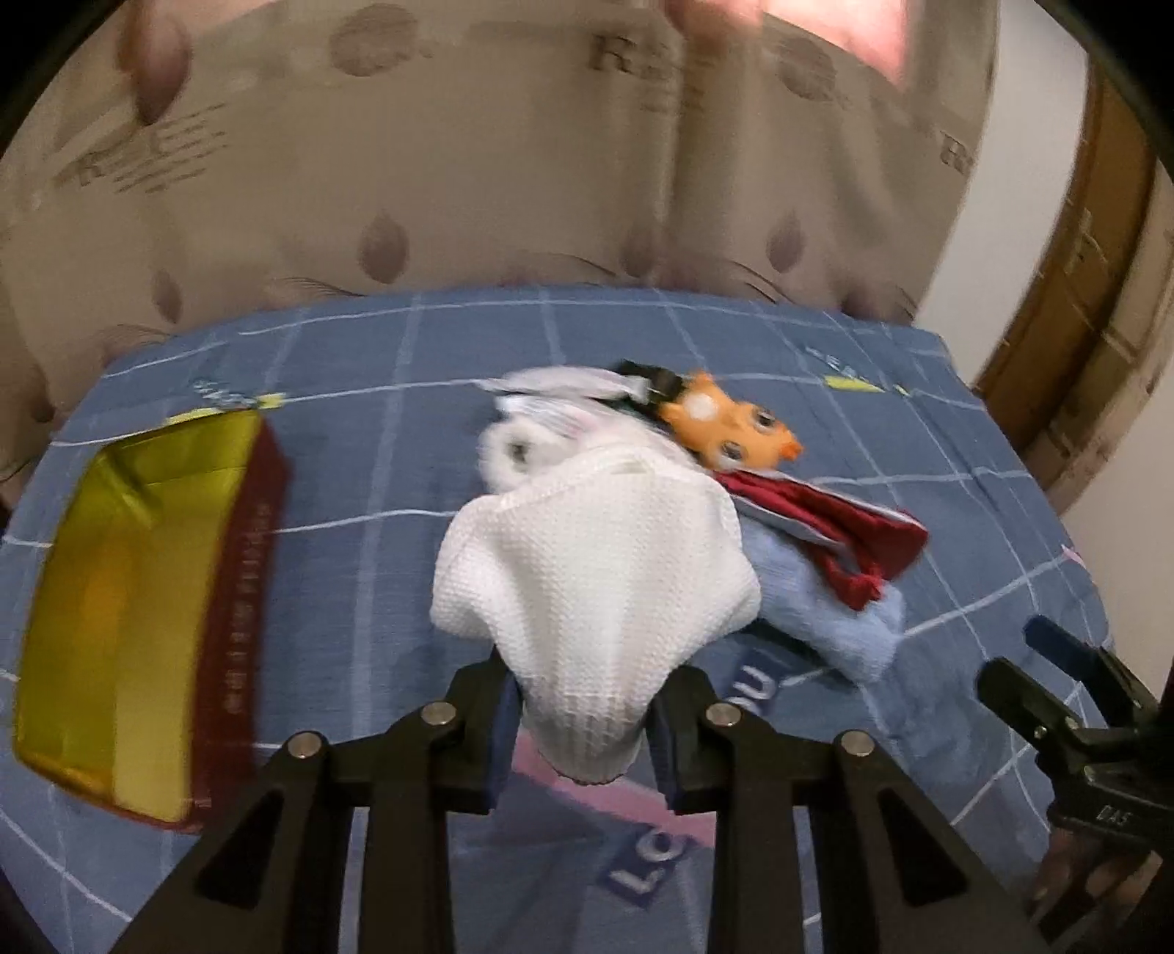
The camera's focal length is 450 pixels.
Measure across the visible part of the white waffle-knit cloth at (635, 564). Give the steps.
Real size ≈ 6.3 cm
Opposite edges: (510, 667), (724, 491)
Size in pixels = sqrt((724 - 510)^2 + (667 - 491)^2) = 277 px
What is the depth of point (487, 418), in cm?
29.2
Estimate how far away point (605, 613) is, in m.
0.091
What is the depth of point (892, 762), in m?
0.056
